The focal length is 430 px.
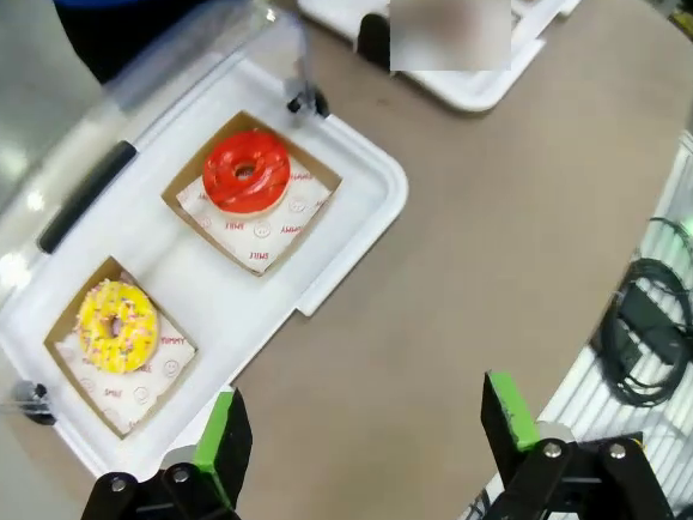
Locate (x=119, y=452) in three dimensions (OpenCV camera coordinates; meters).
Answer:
(-0.235, 0.199, 0.375)

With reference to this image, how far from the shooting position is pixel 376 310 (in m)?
0.429

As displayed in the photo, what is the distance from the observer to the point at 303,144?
0.464 meters

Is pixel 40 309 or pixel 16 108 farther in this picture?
pixel 16 108

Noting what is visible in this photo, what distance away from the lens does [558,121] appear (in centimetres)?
49.0

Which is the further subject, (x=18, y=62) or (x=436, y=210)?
(x=18, y=62)

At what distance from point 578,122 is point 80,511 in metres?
0.772

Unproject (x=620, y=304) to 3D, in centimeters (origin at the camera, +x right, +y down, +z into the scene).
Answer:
(41.8, 6.9, 56.7)

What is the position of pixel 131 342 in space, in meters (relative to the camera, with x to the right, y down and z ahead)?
(-0.208, 0.079, 0.379)

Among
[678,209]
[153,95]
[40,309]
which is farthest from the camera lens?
[678,209]

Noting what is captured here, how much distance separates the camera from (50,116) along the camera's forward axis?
1.537 metres

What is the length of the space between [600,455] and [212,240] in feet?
1.298

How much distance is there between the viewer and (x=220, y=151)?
16.74 inches

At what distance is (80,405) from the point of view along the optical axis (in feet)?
1.263

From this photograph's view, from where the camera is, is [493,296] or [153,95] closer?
[153,95]

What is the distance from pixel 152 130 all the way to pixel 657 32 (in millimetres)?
810

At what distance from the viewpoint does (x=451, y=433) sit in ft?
1.314

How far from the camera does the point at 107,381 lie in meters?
0.387

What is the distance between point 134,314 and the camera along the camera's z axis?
38.6 cm

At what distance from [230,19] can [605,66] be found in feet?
1.759

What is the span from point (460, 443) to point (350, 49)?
47.6 cm

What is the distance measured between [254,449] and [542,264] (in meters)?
0.361

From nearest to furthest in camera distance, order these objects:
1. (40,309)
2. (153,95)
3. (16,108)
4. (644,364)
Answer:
(153,95)
(40,309)
(644,364)
(16,108)
